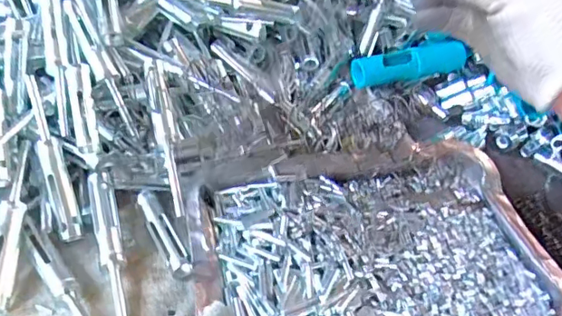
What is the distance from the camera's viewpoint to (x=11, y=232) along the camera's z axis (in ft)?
1.172

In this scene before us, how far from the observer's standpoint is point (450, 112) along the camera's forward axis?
1.746 ft

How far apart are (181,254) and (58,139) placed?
5.30 inches

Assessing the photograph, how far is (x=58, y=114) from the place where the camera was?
409 mm

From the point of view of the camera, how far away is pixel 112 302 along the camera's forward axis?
0.340 m

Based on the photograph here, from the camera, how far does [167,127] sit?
0.405 m

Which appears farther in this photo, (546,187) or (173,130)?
(546,187)

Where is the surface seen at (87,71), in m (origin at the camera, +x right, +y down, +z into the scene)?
(-0.156, -0.070, 0.420)

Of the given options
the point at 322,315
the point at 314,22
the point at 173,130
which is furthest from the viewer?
the point at 314,22

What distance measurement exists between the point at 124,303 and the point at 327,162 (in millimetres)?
195

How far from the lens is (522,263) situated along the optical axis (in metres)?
0.380

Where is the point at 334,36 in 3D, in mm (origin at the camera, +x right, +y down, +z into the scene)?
(59, -133, 572)

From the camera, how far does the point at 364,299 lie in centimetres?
34.6

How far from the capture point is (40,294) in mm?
349

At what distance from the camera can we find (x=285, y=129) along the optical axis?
1.556 feet

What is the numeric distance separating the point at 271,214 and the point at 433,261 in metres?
0.123

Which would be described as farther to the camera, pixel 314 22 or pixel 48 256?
pixel 314 22

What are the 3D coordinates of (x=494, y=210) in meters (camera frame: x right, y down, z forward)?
(0.171, 0.042, 0.415)

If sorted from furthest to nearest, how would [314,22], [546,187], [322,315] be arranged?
[314,22]
[546,187]
[322,315]

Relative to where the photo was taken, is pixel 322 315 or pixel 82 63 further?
pixel 82 63

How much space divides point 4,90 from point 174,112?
13.3cm

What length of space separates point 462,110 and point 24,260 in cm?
41.9

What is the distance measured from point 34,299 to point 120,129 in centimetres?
14.1
